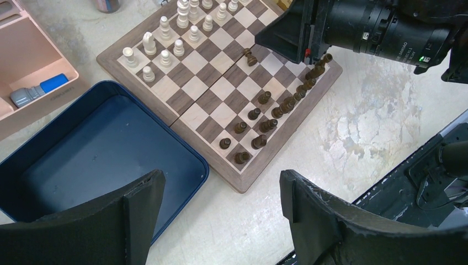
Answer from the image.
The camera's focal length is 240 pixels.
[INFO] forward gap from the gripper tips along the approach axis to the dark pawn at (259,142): 5 in
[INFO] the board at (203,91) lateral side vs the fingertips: left
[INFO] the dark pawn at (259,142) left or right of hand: right
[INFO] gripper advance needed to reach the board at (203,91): 8 in
